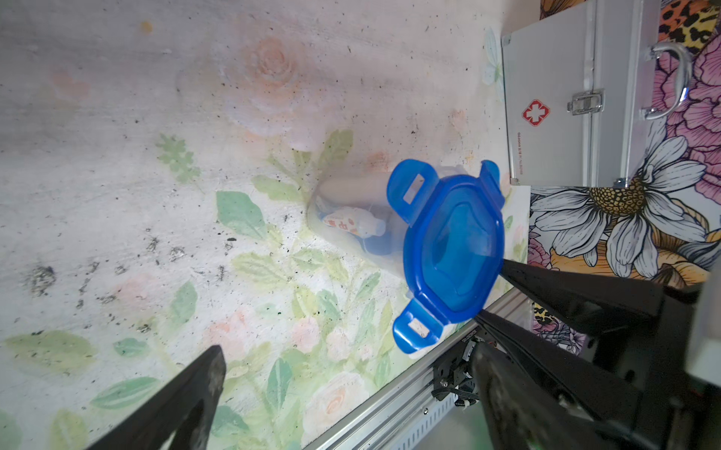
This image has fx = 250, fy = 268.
In a straight line, how far is the blue lid @ (449, 208) from the fingertips? Answer: roughly 10.0 centimetres
